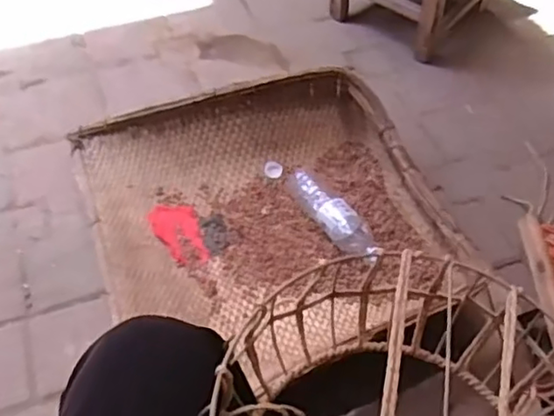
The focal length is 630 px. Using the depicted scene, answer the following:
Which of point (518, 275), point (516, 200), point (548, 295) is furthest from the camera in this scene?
point (516, 200)

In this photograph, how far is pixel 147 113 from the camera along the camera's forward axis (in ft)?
3.951

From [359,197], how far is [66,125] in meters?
0.652

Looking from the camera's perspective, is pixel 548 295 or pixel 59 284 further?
pixel 59 284

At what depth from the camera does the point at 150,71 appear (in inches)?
59.20

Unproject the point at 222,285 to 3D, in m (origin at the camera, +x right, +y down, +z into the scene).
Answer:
(-0.090, 0.129, 1.060)

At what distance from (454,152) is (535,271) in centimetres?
49.5

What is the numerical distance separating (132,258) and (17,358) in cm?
22.7

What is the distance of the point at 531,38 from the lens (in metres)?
1.574

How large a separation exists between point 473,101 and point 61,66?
3.130ft

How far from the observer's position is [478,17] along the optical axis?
161.6 cm

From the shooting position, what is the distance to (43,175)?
122.7cm

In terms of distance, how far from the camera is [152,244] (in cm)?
109.1

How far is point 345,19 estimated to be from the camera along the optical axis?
1.607 metres

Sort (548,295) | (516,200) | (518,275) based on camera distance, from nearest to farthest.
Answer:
(548,295) → (518,275) → (516,200)

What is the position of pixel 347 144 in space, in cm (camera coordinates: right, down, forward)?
(14.2, -12.9, 125.6)

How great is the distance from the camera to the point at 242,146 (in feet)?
4.039

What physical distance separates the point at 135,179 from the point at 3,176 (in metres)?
0.269

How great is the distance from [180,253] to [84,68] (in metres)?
0.648

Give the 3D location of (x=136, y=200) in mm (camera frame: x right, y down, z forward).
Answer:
(-253, -14, 1172)

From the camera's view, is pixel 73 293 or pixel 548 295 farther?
pixel 73 293

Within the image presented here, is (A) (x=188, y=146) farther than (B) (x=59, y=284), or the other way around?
(A) (x=188, y=146)

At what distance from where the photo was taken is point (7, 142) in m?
1.306
